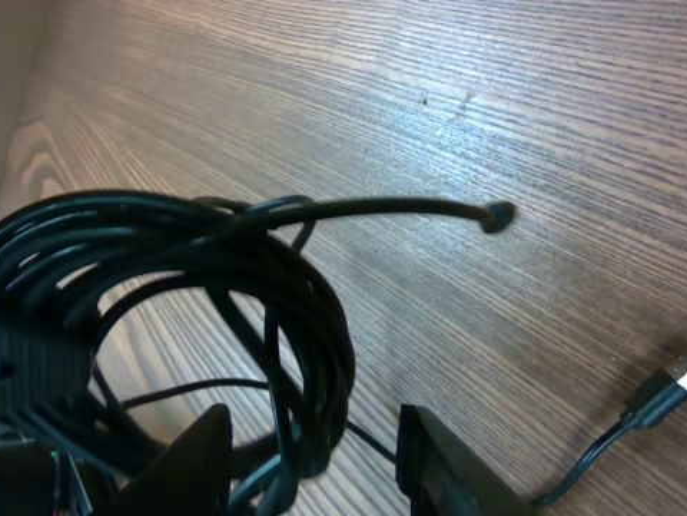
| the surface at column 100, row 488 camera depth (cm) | 35 |
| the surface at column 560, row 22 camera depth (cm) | 19 |
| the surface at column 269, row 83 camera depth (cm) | 30 |
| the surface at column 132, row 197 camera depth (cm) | 9 |
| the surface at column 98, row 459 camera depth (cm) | 12 |
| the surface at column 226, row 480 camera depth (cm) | 9 |
